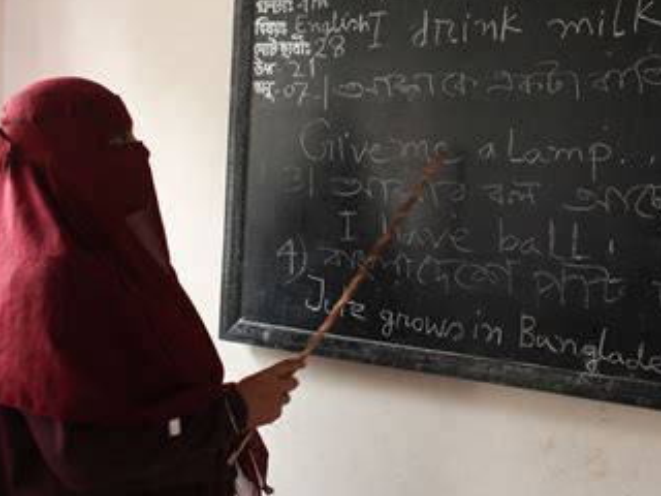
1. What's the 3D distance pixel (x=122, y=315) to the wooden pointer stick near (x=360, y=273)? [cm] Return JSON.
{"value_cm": 44.4}
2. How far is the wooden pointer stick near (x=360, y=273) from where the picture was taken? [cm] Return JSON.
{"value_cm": 172.4}
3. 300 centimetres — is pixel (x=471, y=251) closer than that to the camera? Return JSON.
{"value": true}
